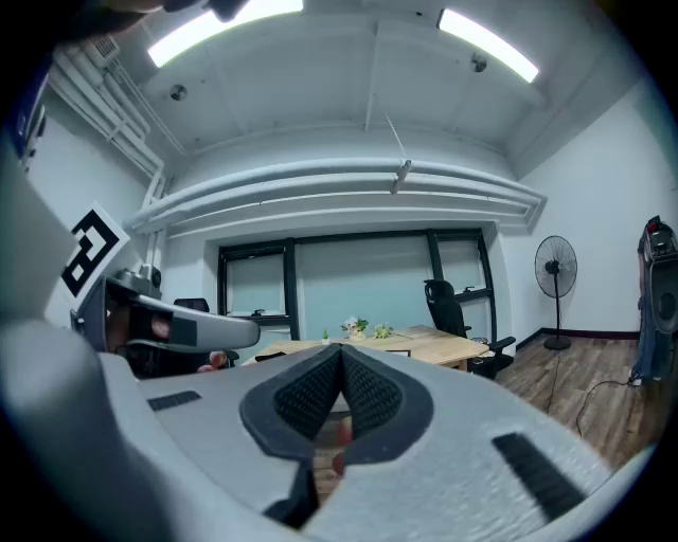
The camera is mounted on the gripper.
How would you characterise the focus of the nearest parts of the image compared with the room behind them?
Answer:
Some of the nearest grey parts at the edges look blurred, whereas the room behind is reasonably clear.
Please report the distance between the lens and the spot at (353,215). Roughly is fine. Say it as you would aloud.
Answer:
one hundred fifty-two centimetres
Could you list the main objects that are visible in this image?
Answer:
Gripper, table, plants, office chair, standing fan, windows, pipes, ceiling lights, black-and-white marker.
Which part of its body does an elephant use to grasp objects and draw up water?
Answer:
An elephant uses its trunk to grasp objects and draw up water.
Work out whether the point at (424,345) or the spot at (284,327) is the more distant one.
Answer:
the spot at (284,327)
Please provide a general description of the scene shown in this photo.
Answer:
The photo shows a white-walled room with exposed pipes, ceiling lights and a wood-patterned floor, seen through a wide-angle lens. A wooden table with plants stands near dark-framed windows, with a black office chair beside it and a standing fan to the right. A grey gripper with dark, textured fingertips fills much of the foreground.
